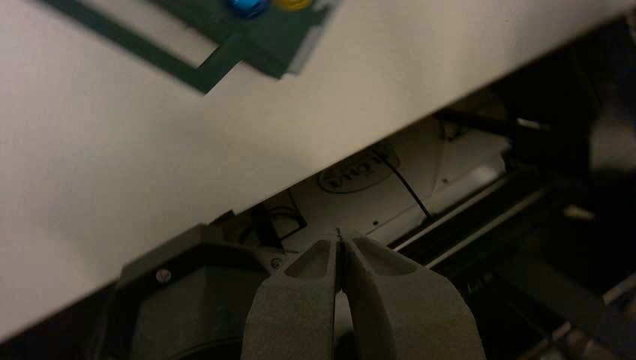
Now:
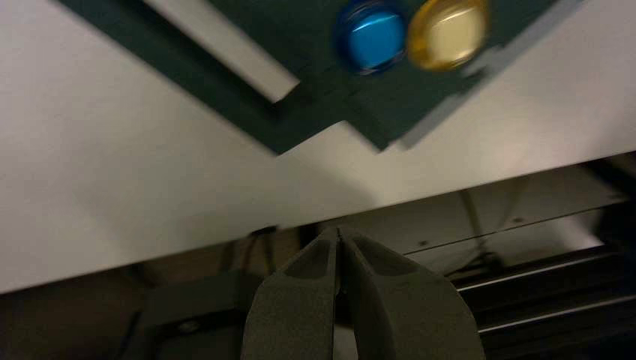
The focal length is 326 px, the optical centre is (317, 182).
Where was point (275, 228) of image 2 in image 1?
[233, 212]
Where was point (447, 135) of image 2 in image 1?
[344, 94]
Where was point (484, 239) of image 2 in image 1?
[423, 204]
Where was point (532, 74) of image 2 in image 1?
[386, 35]
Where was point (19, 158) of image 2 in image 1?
out of view
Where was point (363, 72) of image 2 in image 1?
[247, 15]
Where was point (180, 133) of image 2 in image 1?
[129, 132]
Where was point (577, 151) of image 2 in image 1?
[446, 89]
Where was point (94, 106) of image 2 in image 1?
[51, 121]
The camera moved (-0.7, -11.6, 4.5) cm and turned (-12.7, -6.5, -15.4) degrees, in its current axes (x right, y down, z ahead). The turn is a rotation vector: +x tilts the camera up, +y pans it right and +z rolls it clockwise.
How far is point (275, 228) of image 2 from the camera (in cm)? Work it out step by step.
Match in image 1: (233, 212)
Lens distortion: small
With the camera's turn undone = (233, 212) rotated by (12.7, 6.5, 15.4) degrees = (275, 122)
Parallax in y = 122 - 228 = -106 px
Pixels from centre = 122 - 182 = -60 px
Depth = (focal length × move down - pixels from centre × move ahead) / parallax = (326 × (-11.6) - (-60) × 4.5) / (-106) = (-3781.6 - (-270)) / (-106) = -3511.6 / (-106) = 33.1 cm
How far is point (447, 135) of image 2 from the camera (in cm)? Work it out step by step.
Match in image 1: (344, 94)
Lens distortion: small
With the camera's turn undone = (344, 94) rotated by (12.7, 6.5, 15.4) degrees = (421, 25)
Parallax in y = 25 - 135 = -110 px
Pixels from centre = 25 - 182 = -157 px
Depth = (focal length × move down - pixels from centre × move ahead) / parallax = (326 × (-11.6) - (-157) × 4.5) / (-110) = (-3781.6 - (-706.5)) / (-110) = -3075.1 / (-110) = 28.0 cm
